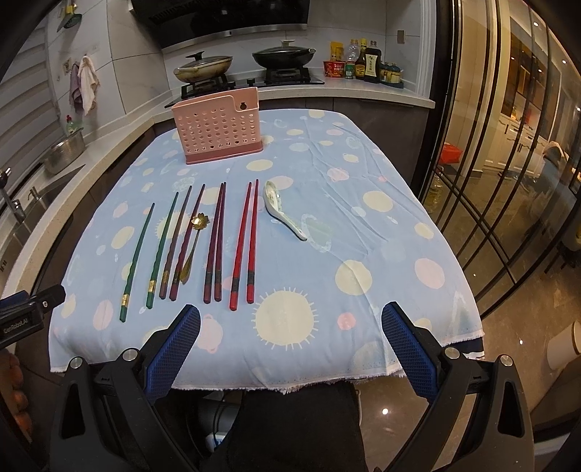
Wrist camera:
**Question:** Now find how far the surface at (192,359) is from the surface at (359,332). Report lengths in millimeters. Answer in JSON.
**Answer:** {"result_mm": 176}

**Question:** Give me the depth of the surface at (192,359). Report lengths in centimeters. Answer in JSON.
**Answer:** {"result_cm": 19.6}

